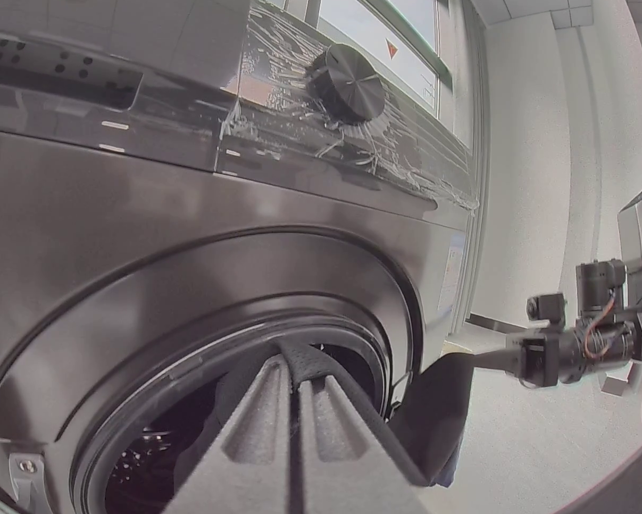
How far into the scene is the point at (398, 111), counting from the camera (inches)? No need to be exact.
9 inches.
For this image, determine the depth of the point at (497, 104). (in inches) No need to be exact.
77 inches.
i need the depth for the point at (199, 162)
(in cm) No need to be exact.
12 centimetres.
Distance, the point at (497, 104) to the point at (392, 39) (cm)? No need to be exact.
123 centimetres.
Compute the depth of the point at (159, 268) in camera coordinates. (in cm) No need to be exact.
13 centimetres.
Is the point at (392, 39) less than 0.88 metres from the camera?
Nope.
